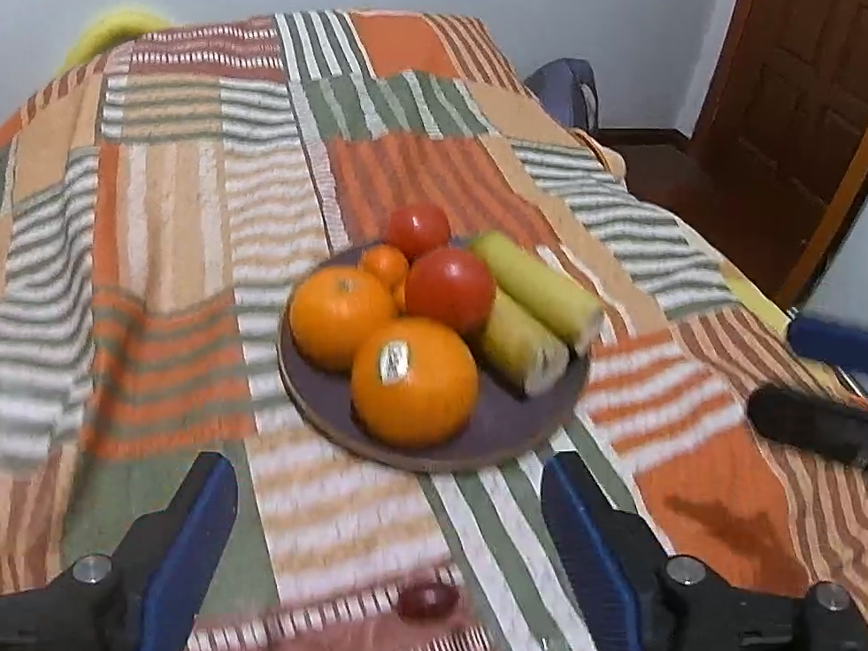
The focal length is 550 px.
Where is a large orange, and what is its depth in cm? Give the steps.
Position in the image: (412, 374)
Edge pixels: (414, 317), (414, 448)
Span in the image = 448 - 317 = 131 px
Physical span ≈ 6.6 cm
Depth = focal length · physical span / span in the image = 550 · 6.6 / 131 = 27.7 cm
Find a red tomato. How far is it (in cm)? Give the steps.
Position in the image: (451, 287)
Edge pixels: (410, 272), (493, 302)
Span in the image = √((493 - 410)² + (302 - 272)²) = 88 px
Physical span ≈ 4.9 cm
Depth = focal length · physical span / span in the image = 550 · 4.9 / 88 = 30.6 cm
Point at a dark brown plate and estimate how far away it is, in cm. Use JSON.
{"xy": [505, 426], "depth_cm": 29.6}
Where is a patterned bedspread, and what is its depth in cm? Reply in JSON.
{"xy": [136, 226], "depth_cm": 38.2}
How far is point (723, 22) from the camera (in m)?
1.650
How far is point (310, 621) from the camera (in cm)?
21.7
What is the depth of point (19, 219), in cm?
40.6
